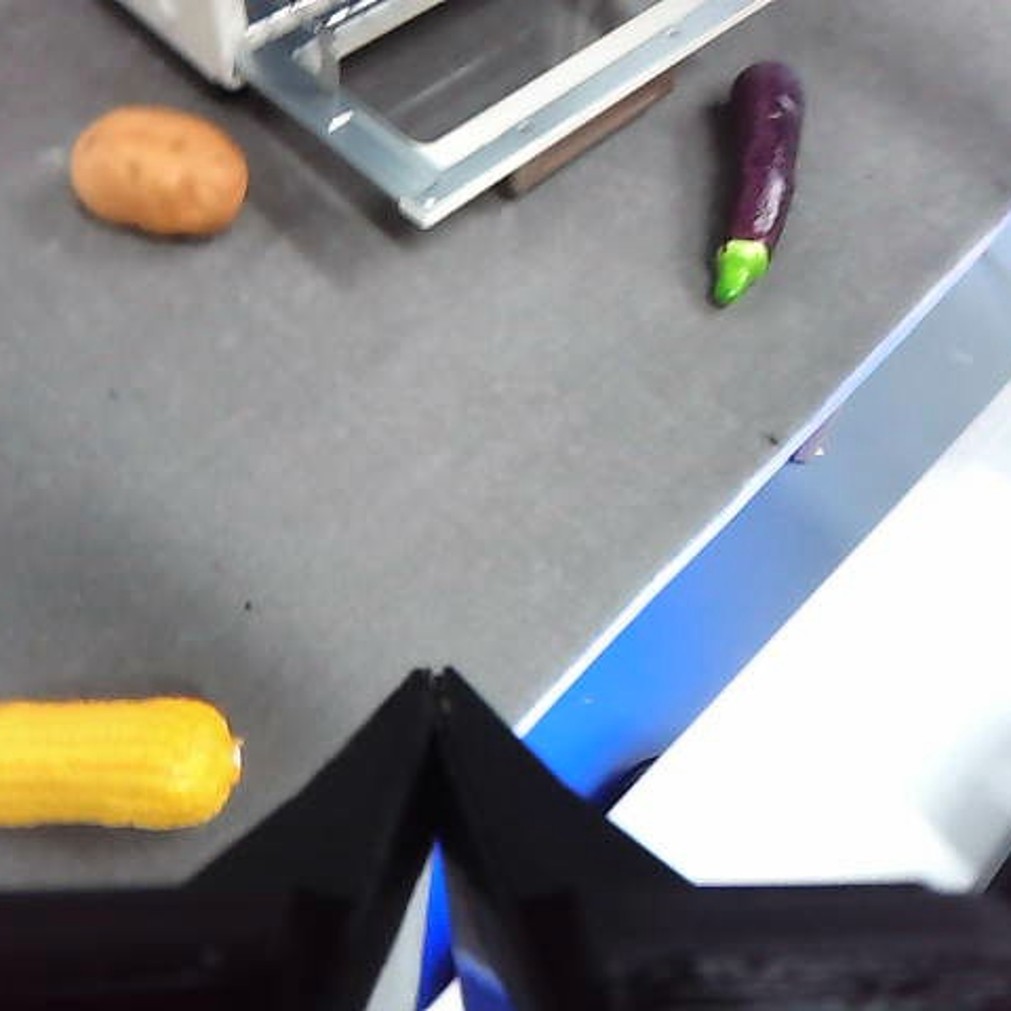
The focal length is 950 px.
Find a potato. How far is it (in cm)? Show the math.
Pixel: (161, 171)
Edge pixels: (71, 146), (246, 194)
Span in pixels = sqrt((246 - 71)^2 + (194 - 146)^2) = 181 px
Physical span ≈ 9.0 cm
Distance from the camera = focal length * physical span / span in pixels = 950 * 9.0 / 181 = 47.2 cm
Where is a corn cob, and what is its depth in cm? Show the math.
Pixel: (66, 761)
Edge pixels: (60, 702), (60, 824)
Span in pixels = 824 - 702 = 122 px
Physical span ≈ 4.5 cm
Distance from the camera = focal length * physical span / span in pixels = 950 * 4.5 / 122 = 35.0 cm
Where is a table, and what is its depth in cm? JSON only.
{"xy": [272, 403], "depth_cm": 47.6}
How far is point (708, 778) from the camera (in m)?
0.403
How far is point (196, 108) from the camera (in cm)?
56.8
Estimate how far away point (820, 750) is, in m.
0.405
